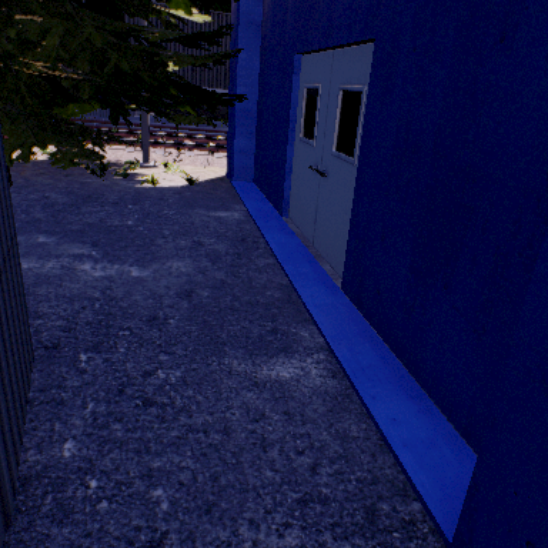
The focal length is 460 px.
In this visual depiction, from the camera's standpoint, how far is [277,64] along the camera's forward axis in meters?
7.94

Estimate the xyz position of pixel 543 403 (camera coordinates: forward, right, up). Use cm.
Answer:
(159, 99, -47)

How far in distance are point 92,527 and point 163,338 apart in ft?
5.88

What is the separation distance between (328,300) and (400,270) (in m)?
1.20

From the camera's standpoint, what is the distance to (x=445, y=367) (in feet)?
9.99

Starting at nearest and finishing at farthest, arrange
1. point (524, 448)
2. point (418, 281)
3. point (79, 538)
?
point (524, 448) → point (79, 538) → point (418, 281)

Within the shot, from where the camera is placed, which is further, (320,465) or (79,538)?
(320,465)

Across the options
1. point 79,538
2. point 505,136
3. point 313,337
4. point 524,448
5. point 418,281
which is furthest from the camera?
point 313,337

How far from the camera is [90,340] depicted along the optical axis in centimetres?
382

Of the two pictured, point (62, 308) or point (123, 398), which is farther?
point (62, 308)

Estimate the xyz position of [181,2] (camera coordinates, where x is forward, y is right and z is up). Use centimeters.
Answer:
(875, -167, 508)

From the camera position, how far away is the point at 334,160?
550 centimetres

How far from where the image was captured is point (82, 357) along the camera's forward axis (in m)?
3.59

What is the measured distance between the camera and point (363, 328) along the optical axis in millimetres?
4199

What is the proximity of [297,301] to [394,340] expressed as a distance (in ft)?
4.18

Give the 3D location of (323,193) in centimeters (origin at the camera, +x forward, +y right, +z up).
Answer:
(593, 67, 105)

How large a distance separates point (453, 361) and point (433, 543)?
1.14 meters

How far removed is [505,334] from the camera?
97.2 inches

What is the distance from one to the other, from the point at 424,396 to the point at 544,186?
1742mm

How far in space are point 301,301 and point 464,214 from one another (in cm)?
223

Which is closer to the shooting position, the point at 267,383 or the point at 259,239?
the point at 267,383

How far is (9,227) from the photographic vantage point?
9.63 feet

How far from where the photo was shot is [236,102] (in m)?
9.75
